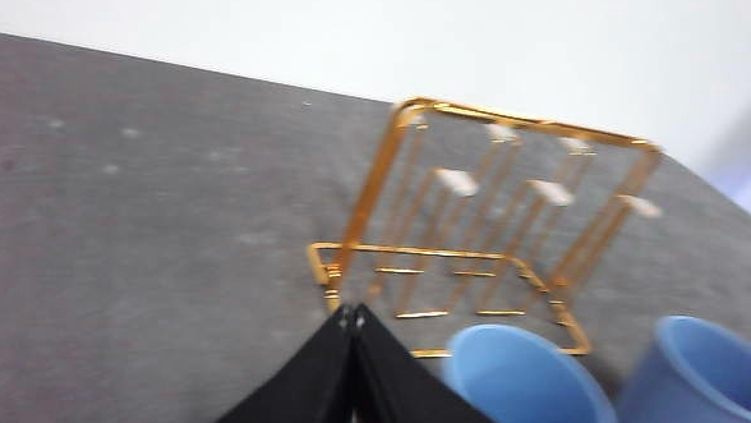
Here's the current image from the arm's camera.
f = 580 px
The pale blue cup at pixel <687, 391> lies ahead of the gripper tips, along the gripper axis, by 6.4 in.
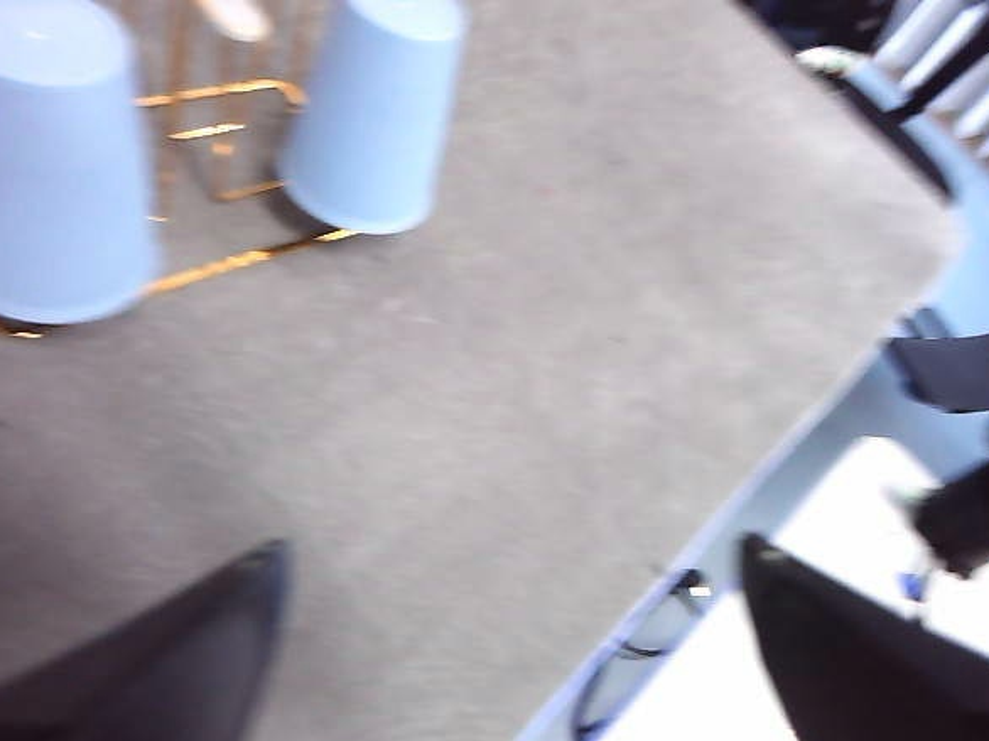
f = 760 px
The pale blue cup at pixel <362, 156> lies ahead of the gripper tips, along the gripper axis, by 11.1 in.
